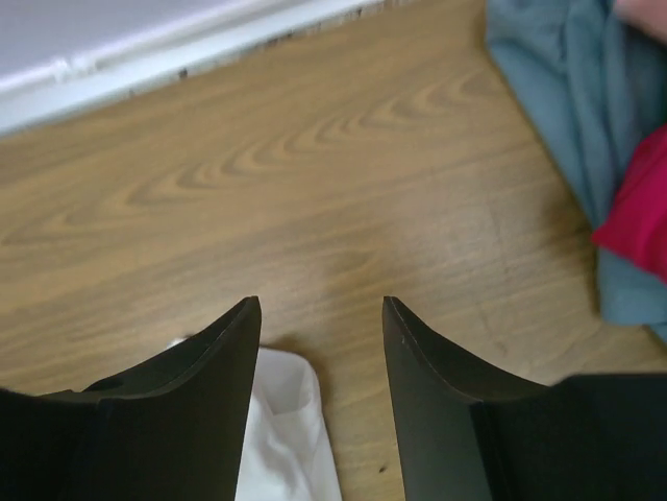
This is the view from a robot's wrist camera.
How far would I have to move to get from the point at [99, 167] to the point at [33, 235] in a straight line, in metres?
Approximately 0.063 metres.

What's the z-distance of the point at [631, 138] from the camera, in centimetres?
Approximately 20.1 centimetres.

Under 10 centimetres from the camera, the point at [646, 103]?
No.

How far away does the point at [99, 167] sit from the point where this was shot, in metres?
Approximately 0.259 metres.

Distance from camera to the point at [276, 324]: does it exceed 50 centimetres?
No.

